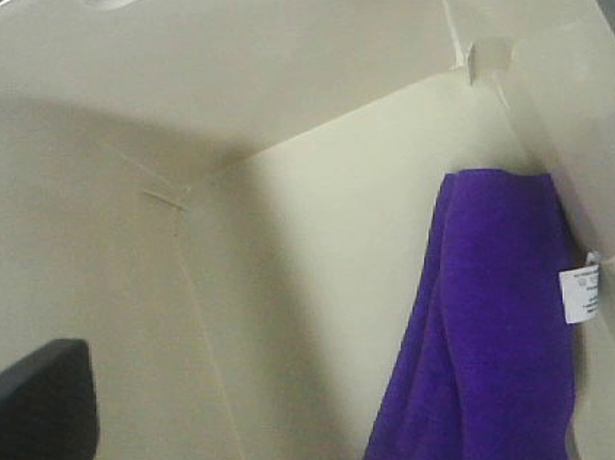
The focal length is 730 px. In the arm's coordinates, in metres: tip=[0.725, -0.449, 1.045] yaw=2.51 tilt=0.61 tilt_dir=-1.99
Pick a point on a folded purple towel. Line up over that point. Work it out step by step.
Folded purple towel: at (487, 347)
Going straight down, the gripper lands at: (436, 376)
Error right in the picture ≈ 0.025 m
Error up in the picture ≈ 0.015 m
Picture right, in the arm's axes = (cos(yaw), sin(yaw)) = (cos(2.51), sin(2.51)) = (-0.807, 0.590)
Picture up, in the arm's axes = (-sin(yaw), cos(yaw)) = (-0.590, -0.807)
Move = error right × picture right + error up × picture up = 0.025 × (-0.807, 0.590) + 0.015 × (-0.590, -0.807) = (-0.029, 0.003) m
Target = tip + move = (0.725, -0.449) + (-0.029, 0.003) = (0.696, -0.446) m
Distance to move = √((-0.029)² + 0.003²) = 0.029 m
Already lined up (within 0.02 m)? 0.029 ≥ 0.02, so no
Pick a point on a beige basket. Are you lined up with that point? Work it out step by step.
Beige basket: at (204, 92)
Going straight down, the gripper lands at: (436, 376)
Error right in the picture ≈ -0.109 m
Error up in the picture ≈ 0.136 m
Picture right, in the arm's axes = (cos(yaw), sin(yaw)) = (cos(2.51), sin(2.51)) = (-0.807, 0.590)
Picture up, in the arm's axes = (-sin(yaw), cos(yaw)) = (-0.590, -0.807)
Move = error right × picture right + error up × picture up = -0.109 × (-0.807, 0.590) + 0.136 × (-0.590, -0.807) = (0.008, -0.174) m
Target = tip + move = (0.725, -0.449) + (0.008, -0.174) = (0.733, -0.623) m
Distance to move = √(0.008² + (-0.174)²) = 0.174 m
Lined up (within 0.02 m)? 0.174 ≥ 0.02, so no
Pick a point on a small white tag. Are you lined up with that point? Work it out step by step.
Small white tag: at (580, 293)
Going straight down, the gripper lands at: (436, 376)
Error right in the picture ≈ 0.071 m
Error up in the picture ≈ 0.041 m
Picture right, in the arm's axes = (cos(yaw), sin(yaw)) = (cos(2.51), sin(2.51)) = (-0.807, 0.590)
Picture up, in the arm's axes = (-sin(yaw), cos(yaw)) = (-0.590, -0.807)
Move = error right × picture right + error up × picture up = 0.071 × (-0.807, 0.590) + 0.041 × (-0.590, -0.807) = (-0.081, 0.009) m
Target = tip + move = (0.725, -0.449) + (-0.081, 0.009) = (0.644, -0.440) m
Distance to move = √((-0.081)² + 0.009²) = 0.081 m
Lined up (within 0.02 m)? 0.081 ≥ 0.02, so no
